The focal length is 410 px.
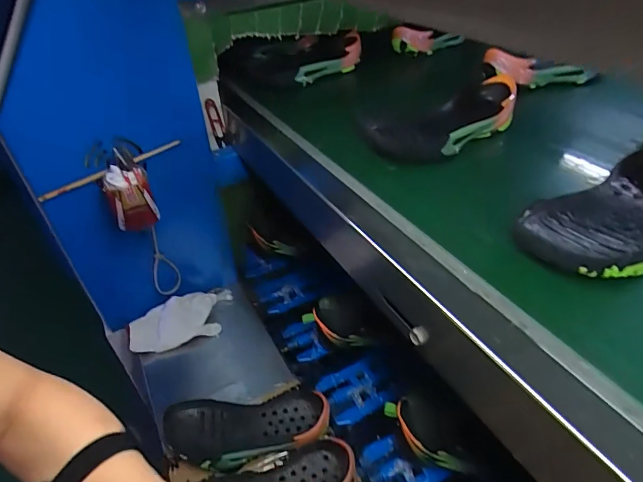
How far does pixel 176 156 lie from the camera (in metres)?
0.82

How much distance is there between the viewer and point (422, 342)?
39.2 cm

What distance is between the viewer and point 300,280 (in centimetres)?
94.1

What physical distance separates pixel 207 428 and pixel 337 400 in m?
0.22

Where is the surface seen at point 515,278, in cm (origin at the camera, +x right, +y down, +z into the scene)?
(17.2, 3.4, 38.1)

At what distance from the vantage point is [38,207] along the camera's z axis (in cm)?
63.7

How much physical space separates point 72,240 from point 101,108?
12.78 inches

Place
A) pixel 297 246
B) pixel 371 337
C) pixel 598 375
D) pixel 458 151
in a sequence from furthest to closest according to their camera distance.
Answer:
pixel 297 246 > pixel 371 337 > pixel 458 151 > pixel 598 375

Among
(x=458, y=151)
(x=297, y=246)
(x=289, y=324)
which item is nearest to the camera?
(x=458, y=151)

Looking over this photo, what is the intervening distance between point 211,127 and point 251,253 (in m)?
0.35

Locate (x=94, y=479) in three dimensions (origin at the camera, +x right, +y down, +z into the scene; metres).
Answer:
(-0.169, 0.177, 0.298)

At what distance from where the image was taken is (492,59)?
70.5 cm

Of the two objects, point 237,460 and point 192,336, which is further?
point 192,336

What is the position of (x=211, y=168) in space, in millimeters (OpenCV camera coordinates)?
(-213, -140, 787)

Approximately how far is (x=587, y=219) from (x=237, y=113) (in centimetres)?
53.1

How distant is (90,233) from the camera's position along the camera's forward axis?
0.69 metres

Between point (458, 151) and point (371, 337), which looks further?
point (371, 337)

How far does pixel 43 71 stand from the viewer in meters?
0.82

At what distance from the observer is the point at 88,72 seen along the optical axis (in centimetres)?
78.0

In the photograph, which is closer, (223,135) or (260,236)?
(223,135)

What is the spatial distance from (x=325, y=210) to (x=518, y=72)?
43.4 centimetres

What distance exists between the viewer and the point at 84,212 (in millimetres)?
665

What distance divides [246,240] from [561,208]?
0.70 meters
